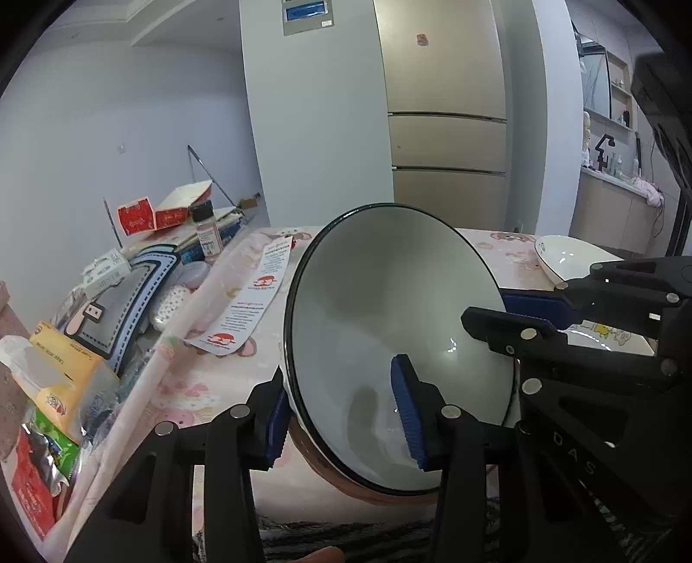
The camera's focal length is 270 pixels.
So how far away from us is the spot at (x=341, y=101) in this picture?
131.1 cm
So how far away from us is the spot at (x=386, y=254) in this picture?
12.7 cm
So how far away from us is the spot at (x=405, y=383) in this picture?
9.1 cm
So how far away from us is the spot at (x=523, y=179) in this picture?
118.1 cm
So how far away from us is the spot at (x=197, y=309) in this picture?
26.6 cm
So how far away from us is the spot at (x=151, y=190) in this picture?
188.3 cm
